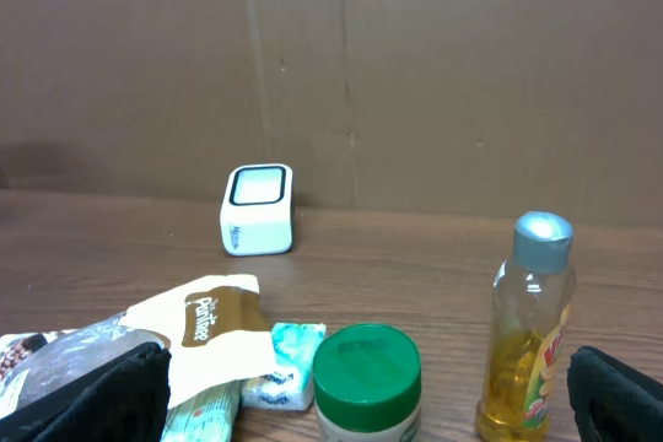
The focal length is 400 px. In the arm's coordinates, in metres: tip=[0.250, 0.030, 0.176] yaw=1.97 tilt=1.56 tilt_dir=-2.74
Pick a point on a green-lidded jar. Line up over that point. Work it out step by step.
Green-lidded jar: pixel (366, 360)
Spot straight below the gripper: below the image
Gap right in the image ≈ -0.010 m
Gap up in the image ≈ 0.105 m
Image right, in the arm's axes = (cos(yaw), sin(yaw)) = (cos(1.97), sin(1.97)) = (-0.389, 0.921)
Image up, in the arm's axes = (-sin(yaw), cos(yaw)) = (-0.921, -0.389)
Move = gap right × image right + gap up × image up = -0.010 × (-0.389, 0.921) + 0.105 × (-0.921, -0.389) = (-0.093, -0.050) m
Goal = tip + move = (0.250, 0.030) + (-0.093, -0.050) = (0.157, -0.020) m
Length of the move = √((-0.093)² + (-0.050)²) = 0.106 m
Already lined up (within 0.02 m)? 0.106 ≥ 0.02, so no
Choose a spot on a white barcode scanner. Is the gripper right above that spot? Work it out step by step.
White barcode scanner: pixel (257, 206)
Spot straight below the gripper: below the image
Gap right in the image ≈ -0.163 m
Gap up in the image ≈ 0.399 m
Image right, in the arm's axes = (cos(yaw), sin(yaw)) = (cos(1.97), sin(1.97)) = (-0.389, 0.921)
Image up, in the arm's axes = (-sin(yaw), cos(yaw)) = (-0.921, -0.389)
Move = gap right × image right + gap up × image up = -0.163 × (-0.389, 0.921) + 0.399 × (-0.921, -0.389) = (-0.304, -0.305) m
Goal = tip + move = (0.250, 0.030) + (-0.304, -0.305) = (-0.054, -0.275) m
Length of the move = √((-0.304)² + (-0.305)²) = 0.431 m
Lined up (within 0.02 m)? 0.431 ≥ 0.02, so no
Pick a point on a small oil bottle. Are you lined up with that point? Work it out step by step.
Small oil bottle: pixel (535, 276)
Spot straight below the gripper: below the image
Gap right in the image ≈ 0.085 m
Gap up in the image ≈ 0.117 m
Image right, in the arm's axes = (cos(yaw), sin(yaw)) = (cos(1.97), sin(1.97)) = (-0.389, 0.921)
Image up, in the arm's axes = (-sin(yaw), cos(yaw)) = (-0.921, -0.389)
Move = gap right × image right + gap up × image up = 0.085 × (-0.389, 0.921) + 0.117 × (-0.921, -0.389) = (-0.141, 0.033) m
Goal = tip + move = (0.250, 0.030) + (-0.141, 0.033) = (0.109, 0.063) m
Length of the move = √((-0.141)² + 0.033²) = 0.145 m
Lined up (within 0.02 m)? 0.145 ≥ 0.02, so no
